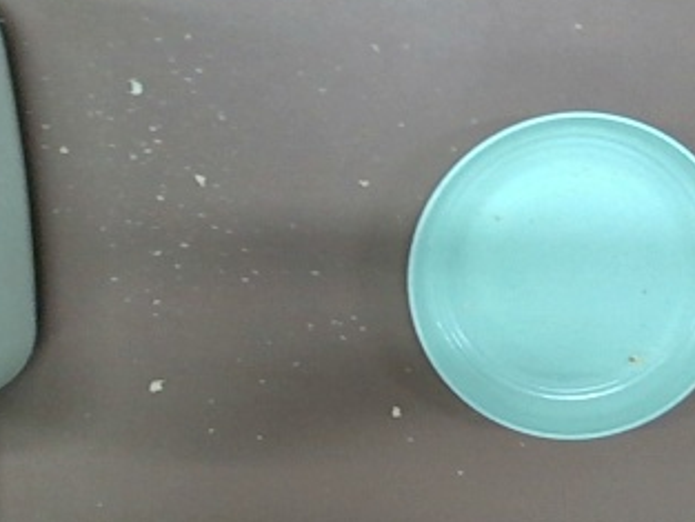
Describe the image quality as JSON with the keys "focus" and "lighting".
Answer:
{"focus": "slightly soft", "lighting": "dim and uneven, with soft shadows"}
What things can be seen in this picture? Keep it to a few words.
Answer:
A turquoise plate, scattered crumbs, a brownish-grey surface, and part of a grey-green object at the left edge.
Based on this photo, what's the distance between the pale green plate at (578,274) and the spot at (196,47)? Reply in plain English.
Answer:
Roughly 264 millimeters.
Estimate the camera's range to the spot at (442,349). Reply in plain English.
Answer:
About 519 millimeters from the camera.
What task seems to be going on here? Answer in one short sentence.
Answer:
It looks like a table with crumbs and a plate is being cleaned up, though no action is clearly visible.
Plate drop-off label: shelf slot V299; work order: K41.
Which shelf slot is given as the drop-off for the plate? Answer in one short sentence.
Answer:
The plate should go to shelf slot V299.
